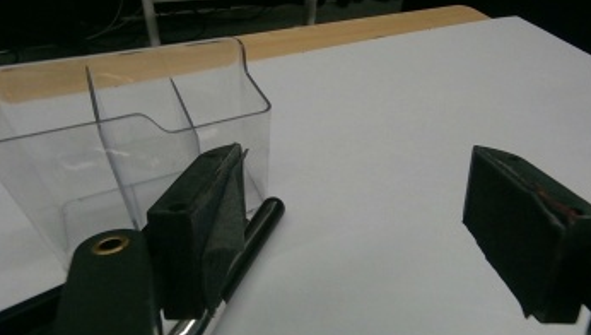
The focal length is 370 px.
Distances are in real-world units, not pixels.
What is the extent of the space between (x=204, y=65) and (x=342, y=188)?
13.2 centimetres

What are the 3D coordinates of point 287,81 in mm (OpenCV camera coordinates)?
(-7, -90, 386)

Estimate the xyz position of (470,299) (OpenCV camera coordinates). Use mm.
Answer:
(108, 81, 223)

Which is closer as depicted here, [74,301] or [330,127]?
[74,301]

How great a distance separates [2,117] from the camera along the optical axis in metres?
0.192

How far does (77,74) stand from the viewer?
0.671 feet

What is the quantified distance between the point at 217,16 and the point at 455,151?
6.421ft

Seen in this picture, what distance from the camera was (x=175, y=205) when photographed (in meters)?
0.072

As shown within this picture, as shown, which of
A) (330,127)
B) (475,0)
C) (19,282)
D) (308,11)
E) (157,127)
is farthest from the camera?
(308,11)

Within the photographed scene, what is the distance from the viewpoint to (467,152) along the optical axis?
1.062 ft

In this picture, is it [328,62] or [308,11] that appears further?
[308,11]

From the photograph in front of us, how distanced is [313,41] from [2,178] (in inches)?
15.88

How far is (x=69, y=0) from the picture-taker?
130.4 cm

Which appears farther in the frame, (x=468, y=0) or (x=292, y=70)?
(x=468, y=0)

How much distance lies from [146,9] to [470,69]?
139.6 centimetres

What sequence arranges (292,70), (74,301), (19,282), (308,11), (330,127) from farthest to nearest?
(308,11) > (292,70) > (330,127) > (19,282) > (74,301)

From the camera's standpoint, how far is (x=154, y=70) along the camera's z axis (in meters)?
0.222

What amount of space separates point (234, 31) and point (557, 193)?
1993 mm

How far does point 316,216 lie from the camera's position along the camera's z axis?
26.1cm

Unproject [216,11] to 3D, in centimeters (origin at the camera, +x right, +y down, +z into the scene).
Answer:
(-43.6, -86.6, 205.1)

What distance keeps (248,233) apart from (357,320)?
0.081 m

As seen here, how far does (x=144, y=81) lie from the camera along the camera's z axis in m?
0.223

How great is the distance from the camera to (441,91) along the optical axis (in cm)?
39.6
